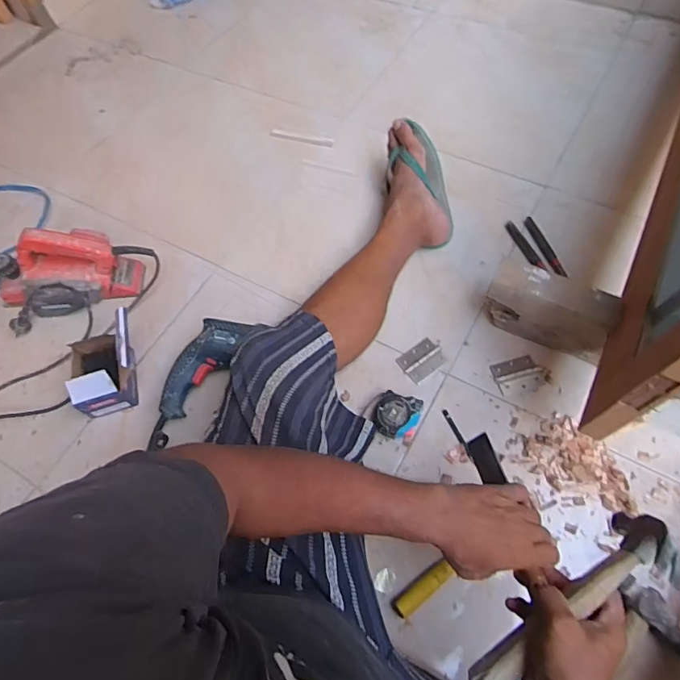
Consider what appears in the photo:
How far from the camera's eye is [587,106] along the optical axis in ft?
3.662

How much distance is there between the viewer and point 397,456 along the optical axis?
29.14 inches

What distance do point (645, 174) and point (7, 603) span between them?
3.780 feet

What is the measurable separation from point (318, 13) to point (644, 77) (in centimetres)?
88.0

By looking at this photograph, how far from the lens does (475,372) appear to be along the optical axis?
2.622ft

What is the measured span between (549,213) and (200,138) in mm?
810

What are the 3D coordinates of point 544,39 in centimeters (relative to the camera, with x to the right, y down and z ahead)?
(53.6, -78.3, 124.2)

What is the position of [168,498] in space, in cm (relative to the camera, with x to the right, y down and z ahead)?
(-11.4, 10.5, 30.5)

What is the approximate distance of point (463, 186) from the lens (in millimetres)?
1016

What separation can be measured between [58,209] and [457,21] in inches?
44.71

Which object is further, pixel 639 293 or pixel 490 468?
pixel 639 293

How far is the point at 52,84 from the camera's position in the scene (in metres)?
1.281

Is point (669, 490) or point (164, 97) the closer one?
point (669, 490)

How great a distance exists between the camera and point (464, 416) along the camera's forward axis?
76.0 centimetres

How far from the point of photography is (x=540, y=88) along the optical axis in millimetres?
1156

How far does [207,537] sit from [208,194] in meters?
0.869

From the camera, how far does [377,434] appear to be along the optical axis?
0.759 m

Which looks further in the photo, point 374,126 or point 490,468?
point 374,126

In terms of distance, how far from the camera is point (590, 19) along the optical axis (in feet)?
4.193

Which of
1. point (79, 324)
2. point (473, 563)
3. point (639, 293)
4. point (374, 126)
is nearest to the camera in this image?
point (473, 563)

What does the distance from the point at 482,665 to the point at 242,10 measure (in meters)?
1.648

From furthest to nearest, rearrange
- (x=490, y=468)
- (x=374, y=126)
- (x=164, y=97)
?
(x=164, y=97)
(x=374, y=126)
(x=490, y=468)

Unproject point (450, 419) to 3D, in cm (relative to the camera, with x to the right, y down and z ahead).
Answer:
(18.2, 13.1, 75.8)
